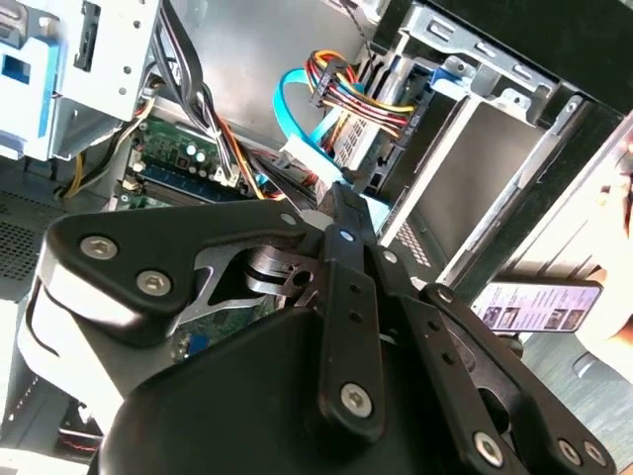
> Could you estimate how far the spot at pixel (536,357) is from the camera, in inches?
70.9
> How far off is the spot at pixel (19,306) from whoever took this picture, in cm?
24.4
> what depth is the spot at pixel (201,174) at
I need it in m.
0.344
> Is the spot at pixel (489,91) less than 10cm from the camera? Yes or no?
No
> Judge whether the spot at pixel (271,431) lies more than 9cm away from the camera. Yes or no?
No
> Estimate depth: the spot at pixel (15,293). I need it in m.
0.246
